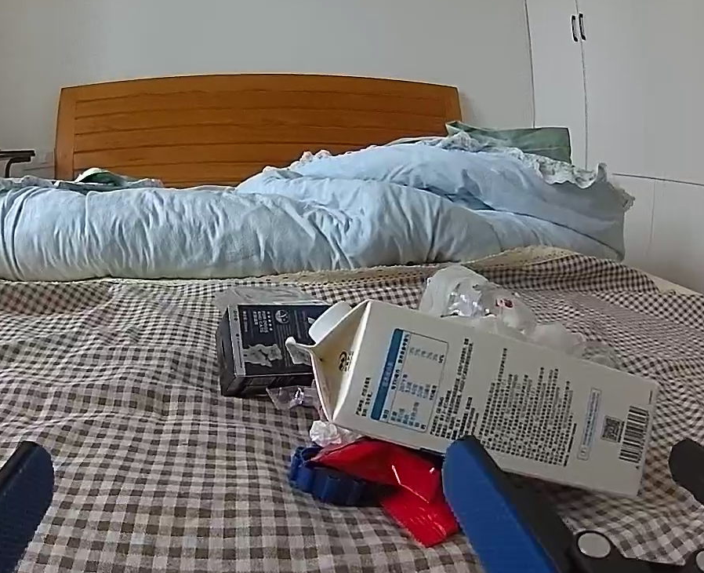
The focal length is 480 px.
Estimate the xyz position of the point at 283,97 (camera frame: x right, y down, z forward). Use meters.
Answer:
(-0.259, -0.790, 1.903)

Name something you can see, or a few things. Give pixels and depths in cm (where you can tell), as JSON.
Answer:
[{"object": "dark small box", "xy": [254, 346], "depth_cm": 37.0}, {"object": "checked bedspread", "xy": [19, 377], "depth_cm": 33.6}, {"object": "blue ring", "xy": [328, 477]}, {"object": "red wrapper", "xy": [399, 481], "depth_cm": 25.0}]

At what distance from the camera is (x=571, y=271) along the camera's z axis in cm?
84.1

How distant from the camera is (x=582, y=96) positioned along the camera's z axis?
6.003 ft

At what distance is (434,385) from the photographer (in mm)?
248

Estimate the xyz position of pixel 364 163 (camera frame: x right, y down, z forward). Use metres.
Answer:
(0.036, -0.277, 1.078)

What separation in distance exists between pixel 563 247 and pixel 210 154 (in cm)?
146.3

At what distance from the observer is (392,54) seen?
2016 millimetres

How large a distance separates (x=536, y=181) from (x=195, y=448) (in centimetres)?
81.5

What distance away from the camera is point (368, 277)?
810mm

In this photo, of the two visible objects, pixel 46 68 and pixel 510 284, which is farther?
pixel 46 68

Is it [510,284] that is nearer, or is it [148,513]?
[148,513]

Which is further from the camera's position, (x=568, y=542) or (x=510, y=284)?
(x=510, y=284)

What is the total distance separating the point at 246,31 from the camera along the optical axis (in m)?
1.856

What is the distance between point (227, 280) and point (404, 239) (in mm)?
305

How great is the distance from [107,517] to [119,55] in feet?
6.858

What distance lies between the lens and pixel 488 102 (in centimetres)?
215.7

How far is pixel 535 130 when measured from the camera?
961 mm
